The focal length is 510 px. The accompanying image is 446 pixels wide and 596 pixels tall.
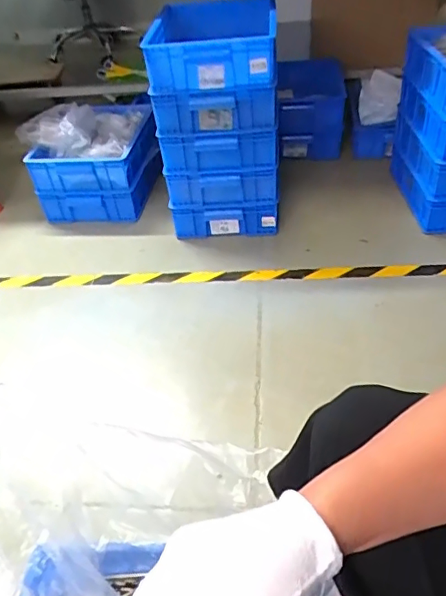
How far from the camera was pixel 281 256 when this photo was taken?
4.572 ft

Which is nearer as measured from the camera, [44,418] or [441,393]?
[441,393]

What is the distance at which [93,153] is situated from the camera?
142.5 centimetres

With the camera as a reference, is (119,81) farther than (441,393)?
Yes

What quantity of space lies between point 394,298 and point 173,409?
57.0 centimetres

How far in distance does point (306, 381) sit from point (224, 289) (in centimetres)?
35.2

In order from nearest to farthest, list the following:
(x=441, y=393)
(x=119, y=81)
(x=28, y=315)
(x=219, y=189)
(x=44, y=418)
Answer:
(x=441, y=393) → (x=44, y=418) → (x=28, y=315) → (x=219, y=189) → (x=119, y=81)

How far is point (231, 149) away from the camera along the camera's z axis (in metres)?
1.207

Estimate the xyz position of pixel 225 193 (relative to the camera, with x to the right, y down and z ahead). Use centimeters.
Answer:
(0.7, -26.5, 131.0)

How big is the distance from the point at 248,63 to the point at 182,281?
1.716 ft

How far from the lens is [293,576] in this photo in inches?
10.65

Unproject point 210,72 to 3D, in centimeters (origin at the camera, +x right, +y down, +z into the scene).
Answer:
(-2.6, -47.3, 108.1)

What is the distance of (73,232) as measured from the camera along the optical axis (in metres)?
1.532

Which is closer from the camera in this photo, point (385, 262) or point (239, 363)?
point (239, 363)

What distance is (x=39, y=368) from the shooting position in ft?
3.604

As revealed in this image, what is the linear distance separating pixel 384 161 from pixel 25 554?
148.4cm

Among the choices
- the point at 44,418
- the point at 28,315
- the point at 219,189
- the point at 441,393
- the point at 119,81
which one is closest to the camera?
the point at 441,393

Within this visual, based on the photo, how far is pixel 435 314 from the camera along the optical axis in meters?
1.171

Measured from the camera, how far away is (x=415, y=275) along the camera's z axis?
48.24 inches

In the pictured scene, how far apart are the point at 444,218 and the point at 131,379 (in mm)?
860

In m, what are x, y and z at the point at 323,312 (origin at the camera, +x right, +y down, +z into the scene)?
(0.228, 0.033, 1.171)

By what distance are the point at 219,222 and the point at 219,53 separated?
42.6 cm

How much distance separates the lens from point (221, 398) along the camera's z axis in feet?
3.435
